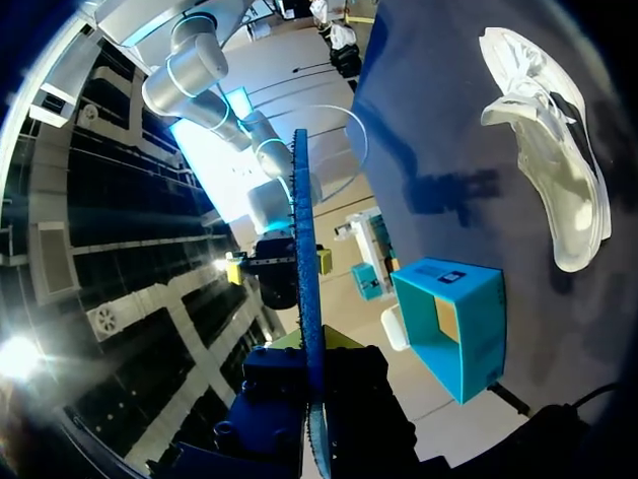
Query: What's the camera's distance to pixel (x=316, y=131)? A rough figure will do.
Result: About 2.0 meters.
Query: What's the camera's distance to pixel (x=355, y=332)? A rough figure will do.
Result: About 2.5 meters.
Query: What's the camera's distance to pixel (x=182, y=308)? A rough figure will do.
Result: About 4.1 meters.
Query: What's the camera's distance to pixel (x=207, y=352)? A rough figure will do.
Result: About 4.2 meters.
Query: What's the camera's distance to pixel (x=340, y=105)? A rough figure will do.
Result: About 2.0 meters.
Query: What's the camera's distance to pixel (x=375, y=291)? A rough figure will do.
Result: About 1.8 meters.
